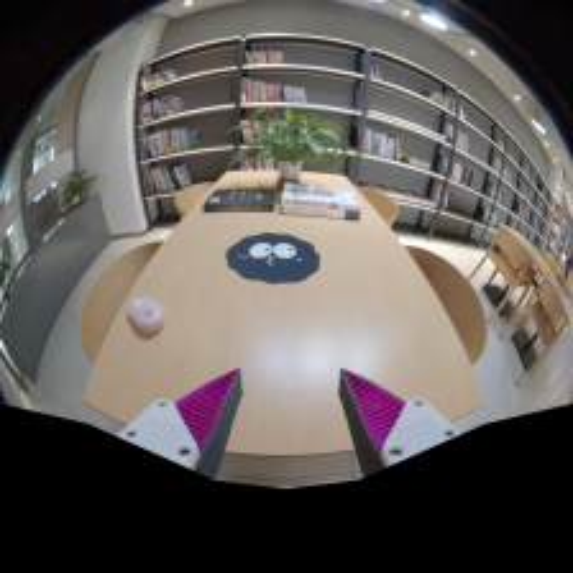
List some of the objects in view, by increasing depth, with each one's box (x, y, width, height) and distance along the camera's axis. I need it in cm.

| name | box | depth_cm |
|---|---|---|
| white computer mouse | [128, 294, 36, 39] | 33.3 |
| wooden table | [84, 174, 397, 281] | 40.9 |
| wooden chair | [82, 240, 79, 123] | 49.8 |
| dark cartoon mouse pad | [228, 233, 92, 51] | 52.1 |
| wooden chair | [407, 246, 79, 117] | 55.6 |
| green potted plant | [228, 107, 133, 75] | 68.1 |
| thick white book | [281, 205, 80, 15] | 71.1 |
| black book | [205, 189, 71, 23] | 72.2 |
| thick white book | [281, 182, 80, 30] | 74.1 |
| wooden chair | [358, 187, 41, 38] | 99.0 |
| wooden chair | [174, 182, 41, 35] | 100.5 |

